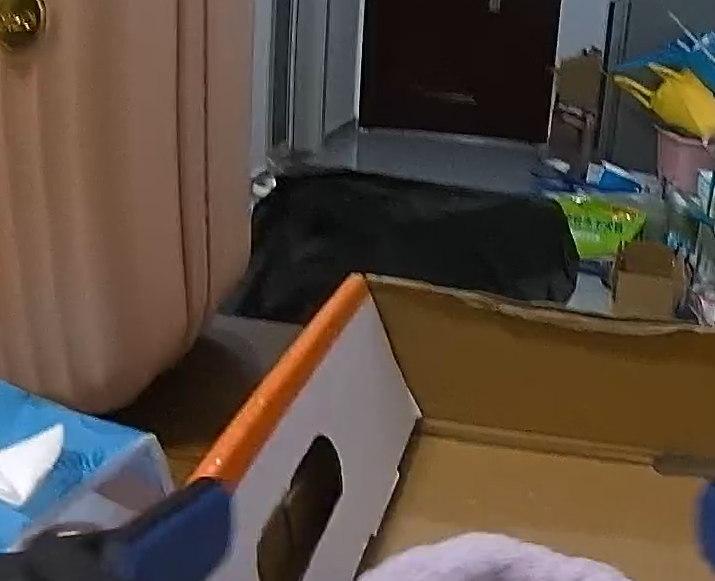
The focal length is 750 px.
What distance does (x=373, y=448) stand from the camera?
0.270 m

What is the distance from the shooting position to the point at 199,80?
0.990 feet

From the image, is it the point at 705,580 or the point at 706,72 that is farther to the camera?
the point at 706,72

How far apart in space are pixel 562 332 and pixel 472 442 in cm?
6.2

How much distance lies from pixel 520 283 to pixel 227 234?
0.698m

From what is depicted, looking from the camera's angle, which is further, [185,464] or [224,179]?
[224,179]

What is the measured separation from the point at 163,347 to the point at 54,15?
0.465ft

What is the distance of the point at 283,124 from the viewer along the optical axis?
3640 mm

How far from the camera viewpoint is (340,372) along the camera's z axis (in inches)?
10.24

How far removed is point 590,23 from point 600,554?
14.054ft

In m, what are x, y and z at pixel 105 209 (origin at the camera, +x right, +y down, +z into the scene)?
(-0.094, -0.030, 0.266)

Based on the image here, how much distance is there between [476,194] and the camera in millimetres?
1064

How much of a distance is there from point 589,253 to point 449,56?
2.431m

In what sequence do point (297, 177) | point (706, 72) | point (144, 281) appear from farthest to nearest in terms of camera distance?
point (706, 72) → point (297, 177) → point (144, 281)

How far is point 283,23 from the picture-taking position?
3.412m

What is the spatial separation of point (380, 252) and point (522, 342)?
2.595 ft

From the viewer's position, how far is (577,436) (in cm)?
30.1

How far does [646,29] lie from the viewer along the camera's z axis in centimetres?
244.6

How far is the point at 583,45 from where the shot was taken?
4068 millimetres

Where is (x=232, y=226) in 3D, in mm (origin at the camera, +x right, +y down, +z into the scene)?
(-62, -31, 366)

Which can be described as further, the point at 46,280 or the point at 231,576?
the point at 46,280

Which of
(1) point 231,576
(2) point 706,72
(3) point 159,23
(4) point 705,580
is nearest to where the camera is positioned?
(1) point 231,576

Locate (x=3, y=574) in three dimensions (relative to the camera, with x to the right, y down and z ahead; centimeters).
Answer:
(-4.8, 3.7, 8.7)
